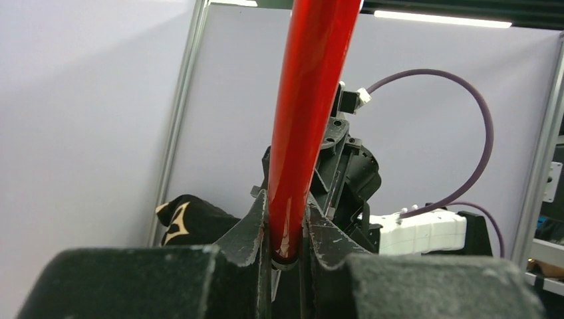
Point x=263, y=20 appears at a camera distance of thirty-five inches.
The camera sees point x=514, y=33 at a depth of twenty-eight inches.
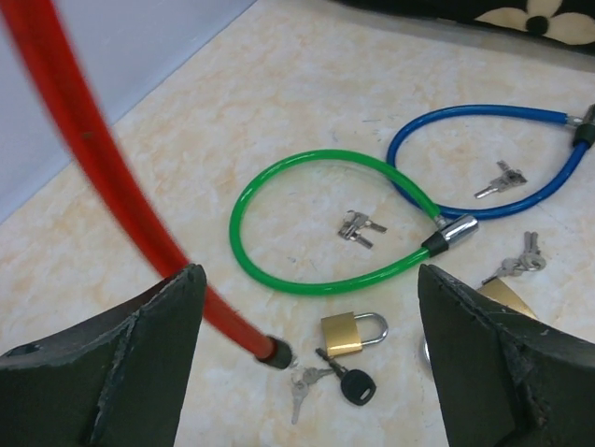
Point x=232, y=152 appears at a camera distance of twenty-two inches.
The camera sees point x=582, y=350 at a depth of three inches.
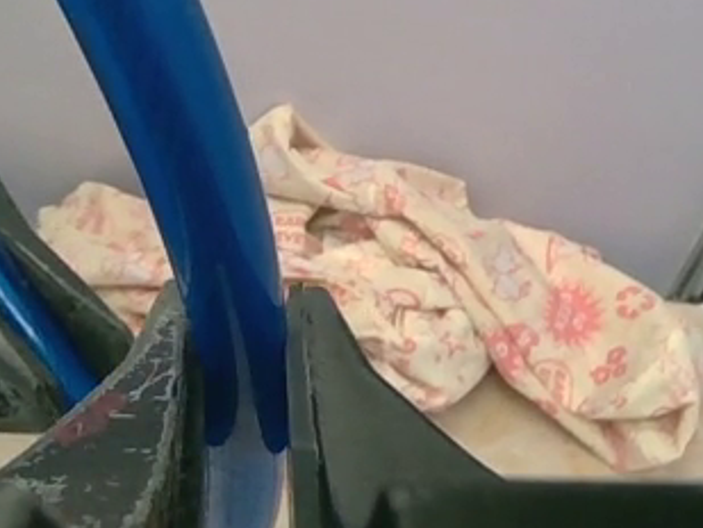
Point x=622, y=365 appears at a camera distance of twenty-eight inches.
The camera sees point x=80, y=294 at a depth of eight inches.
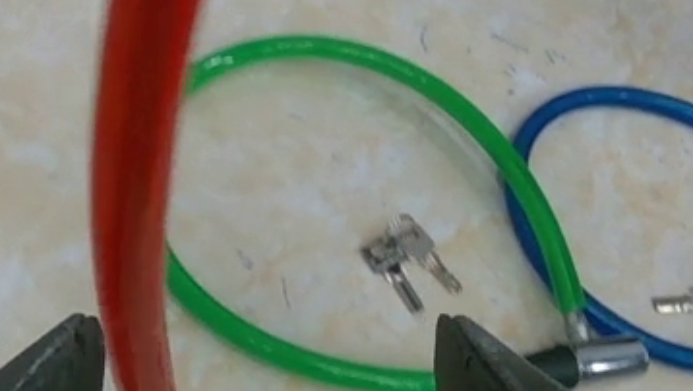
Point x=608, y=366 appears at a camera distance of fifteen inches.
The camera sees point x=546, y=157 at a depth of nineteen inches.
